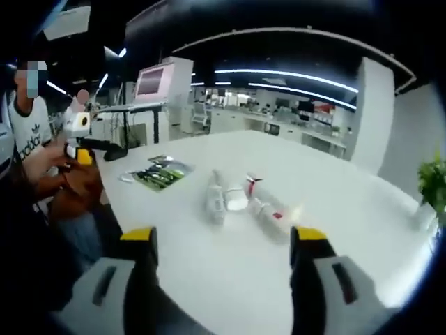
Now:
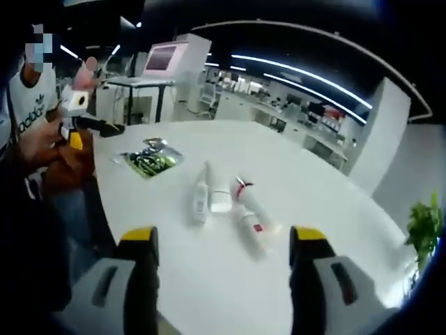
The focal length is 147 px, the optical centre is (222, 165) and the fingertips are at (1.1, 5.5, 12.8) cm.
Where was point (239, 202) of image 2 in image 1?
[253, 197]
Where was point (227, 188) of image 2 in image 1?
[240, 186]
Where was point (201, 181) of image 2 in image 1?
[213, 184]
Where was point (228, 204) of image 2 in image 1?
[245, 199]
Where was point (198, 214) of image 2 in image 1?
[218, 212]
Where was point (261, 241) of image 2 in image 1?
[283, 227]
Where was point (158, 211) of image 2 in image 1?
[175, 217]
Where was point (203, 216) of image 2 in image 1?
[222, 214]
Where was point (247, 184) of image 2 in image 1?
[256, 180]
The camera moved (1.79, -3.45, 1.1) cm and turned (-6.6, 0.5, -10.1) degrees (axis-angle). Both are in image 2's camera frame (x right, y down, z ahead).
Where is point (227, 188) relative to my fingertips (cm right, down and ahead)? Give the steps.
In image 1: (240, 186)
Lens distortion: small
Without the rotation = (240, 186) rotated by (6.6, -0.5, 10.1) degrees = (236, 172)
Disparity in y = 172 - 188 = -16 px
Pixels from centre = 172 - 165 = 7 px
Depth = (focal length · move down - pixels from centre · move ahead) / disparity = (147 · (-3.45) - 7 · 1.1) / (-16) = (-507.15 - 7.7) / (-16) = -514.85 / (-16) = 32.2 cm
Right of the camera = (x - centre x) · depth / focal length = (227 - 222) · 32.2 / 147 = 1.1 cm
Down from the camera = (y - centre y) · depth / focal length = (188 - 165) · 32.2 / 147 = 5.0 cm
From the fingertips = (right, down, depth) - fingertips = (1.1, 5.0, 32.2) - (1.1, 5.5, 12.8) = (0.0, -0.5, 19.4) cm
Between the fingers? no
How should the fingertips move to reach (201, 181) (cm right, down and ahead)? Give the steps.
In image 1: (213, 184)
Lens distortion: small
Without the rotation = (213, 184) rotated by (6.6, -0.5, 10.1) degrees = (210, 165)
Disparity in y = 165 - 181 = -16 px
Pixels from centre = 165 - 165 = 0 px
Depth = (focal length · move down - pixels from centre · move ahead) / disparity = (147 · (-3.45) - 0 · 1.1) / (-16) = (-507.15 - 0) / (-16) = -507.15 / (-16) = 31.7 cm
Right of the camera ≈ -4.4 cm
Down from the camera ≈ 3.3 cm
From the fingertips = (right, down, depth) - fingertips = (-4.4, 3.3, 31.7) - (1.1, 5.5, 12.8) = (-5.5, -2.2, 18.9) cm
Between the fingers? no
